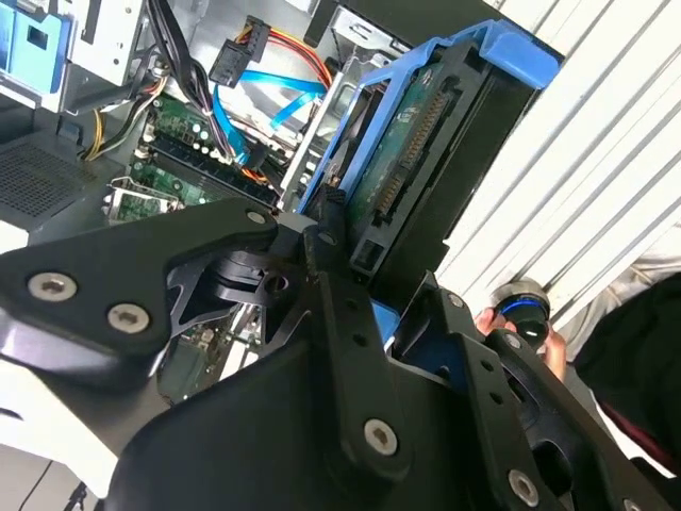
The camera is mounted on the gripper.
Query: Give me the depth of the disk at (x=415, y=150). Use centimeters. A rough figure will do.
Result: ~12cm
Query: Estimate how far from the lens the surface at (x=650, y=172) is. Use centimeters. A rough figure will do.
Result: ~42cm
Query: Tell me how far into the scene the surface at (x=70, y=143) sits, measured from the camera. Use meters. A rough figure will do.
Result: ~0.43m
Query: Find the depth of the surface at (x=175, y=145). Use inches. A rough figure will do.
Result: ~16in
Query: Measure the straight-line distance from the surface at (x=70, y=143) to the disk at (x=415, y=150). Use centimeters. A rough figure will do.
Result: ~44cm
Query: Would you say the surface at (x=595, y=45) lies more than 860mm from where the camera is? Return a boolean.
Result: False
